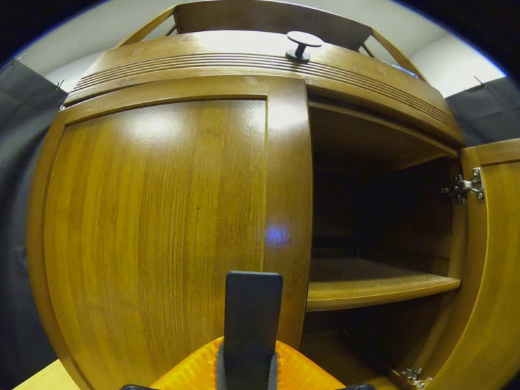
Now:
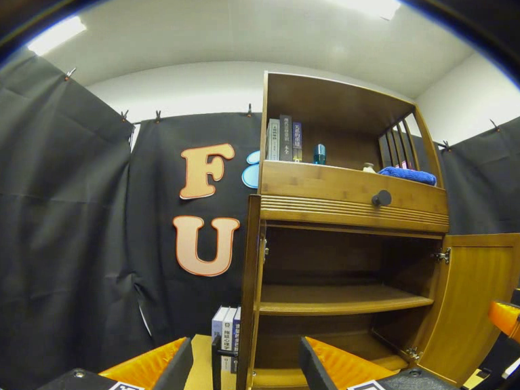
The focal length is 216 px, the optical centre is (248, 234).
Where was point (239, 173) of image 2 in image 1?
hidden
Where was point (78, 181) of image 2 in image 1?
out of view
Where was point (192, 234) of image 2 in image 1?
hidden
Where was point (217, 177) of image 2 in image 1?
hidden
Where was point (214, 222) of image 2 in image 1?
hidden
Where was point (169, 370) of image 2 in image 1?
on the gripper
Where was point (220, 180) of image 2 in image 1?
hidden
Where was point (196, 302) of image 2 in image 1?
hidden
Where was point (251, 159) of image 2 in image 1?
hidden
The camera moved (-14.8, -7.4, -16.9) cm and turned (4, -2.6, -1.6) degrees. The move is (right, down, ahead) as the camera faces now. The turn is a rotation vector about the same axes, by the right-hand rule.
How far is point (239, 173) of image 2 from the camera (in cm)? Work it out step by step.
In image 1: hidden, so can't triangulate
Estimated depth ~ 48.7 cm
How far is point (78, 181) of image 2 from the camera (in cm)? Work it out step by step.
In image 1: out of view, so can't triangulate
Estimated depth ~ 35.1 cm
